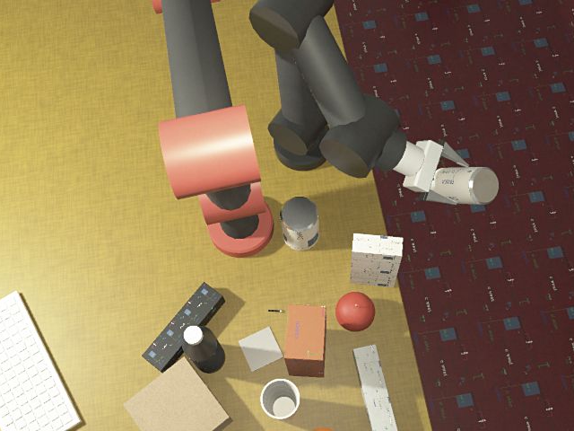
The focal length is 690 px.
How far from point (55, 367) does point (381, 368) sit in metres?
0.62

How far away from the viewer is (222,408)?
123.5cm

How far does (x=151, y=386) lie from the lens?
49.49 inches

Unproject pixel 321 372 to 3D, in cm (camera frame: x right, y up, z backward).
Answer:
(6.3, -28.4, -125.0)

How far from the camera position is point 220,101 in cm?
91.4

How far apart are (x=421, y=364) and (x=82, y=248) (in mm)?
1013

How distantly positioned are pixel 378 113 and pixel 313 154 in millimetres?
354

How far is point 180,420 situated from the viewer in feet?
4.03

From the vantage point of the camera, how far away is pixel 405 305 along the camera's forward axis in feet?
6.59

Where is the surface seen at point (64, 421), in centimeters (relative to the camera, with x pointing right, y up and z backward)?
(-41.0, -37.9, -127.8)

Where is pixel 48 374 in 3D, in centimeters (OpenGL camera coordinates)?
(-45.1, -30.2, -131.5)

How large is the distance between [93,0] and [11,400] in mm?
961

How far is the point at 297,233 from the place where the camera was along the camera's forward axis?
1.31 metres

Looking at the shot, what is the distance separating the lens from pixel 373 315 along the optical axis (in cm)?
129.2

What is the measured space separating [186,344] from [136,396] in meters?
0.16

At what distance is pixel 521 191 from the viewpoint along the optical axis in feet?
7.00

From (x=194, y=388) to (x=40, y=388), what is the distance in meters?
0.30

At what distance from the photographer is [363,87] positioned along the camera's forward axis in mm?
2322
